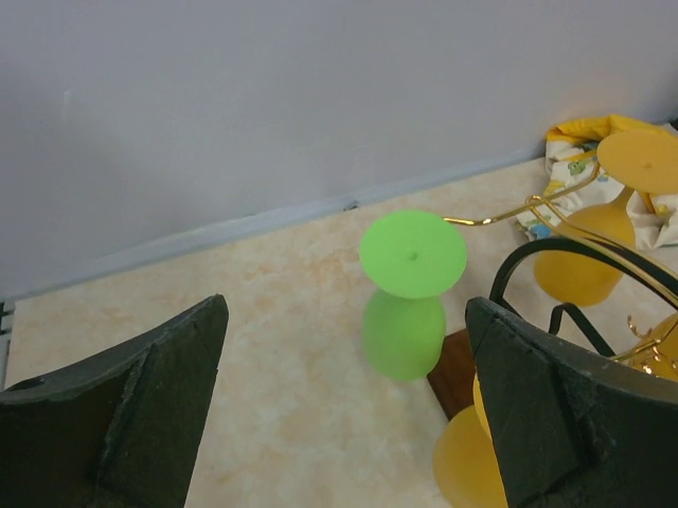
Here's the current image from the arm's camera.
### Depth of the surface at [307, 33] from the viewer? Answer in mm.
444

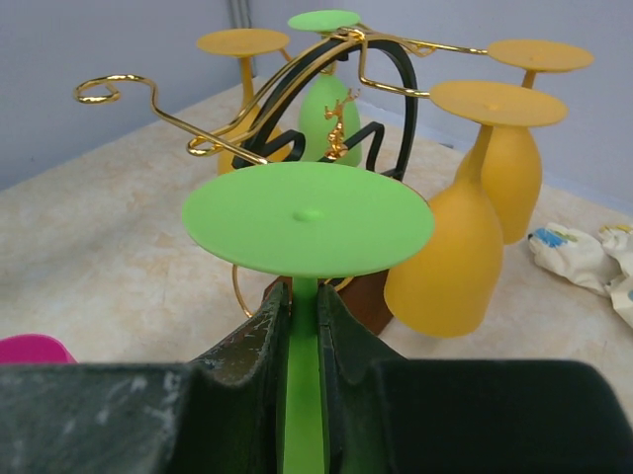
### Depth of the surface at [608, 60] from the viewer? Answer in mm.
487

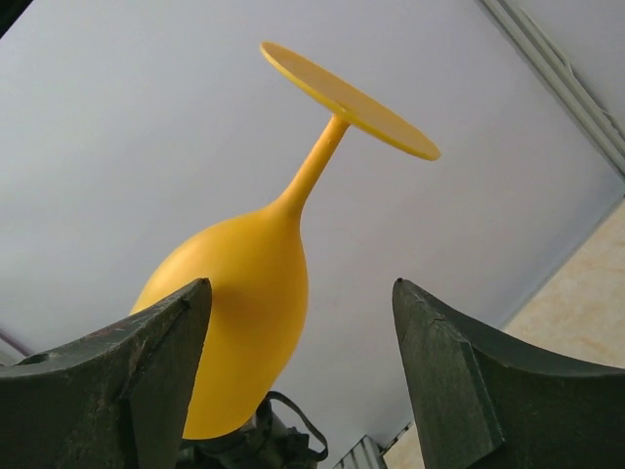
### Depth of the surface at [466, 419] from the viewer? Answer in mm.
84

